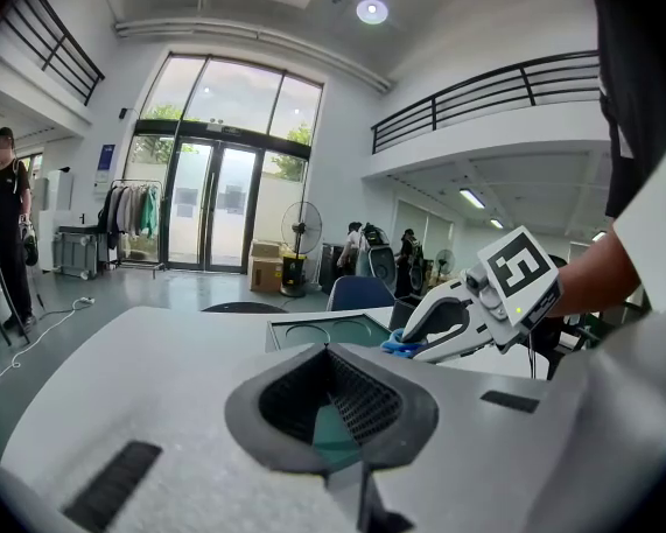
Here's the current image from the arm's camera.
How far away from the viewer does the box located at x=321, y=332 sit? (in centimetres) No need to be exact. 35 cm
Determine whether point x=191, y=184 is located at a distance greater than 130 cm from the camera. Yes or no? yes
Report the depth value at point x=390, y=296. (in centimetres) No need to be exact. 95 cm
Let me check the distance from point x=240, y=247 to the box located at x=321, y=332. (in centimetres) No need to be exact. 341 cm
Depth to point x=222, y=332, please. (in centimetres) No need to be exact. 38 cm
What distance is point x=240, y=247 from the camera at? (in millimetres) 3208 mm
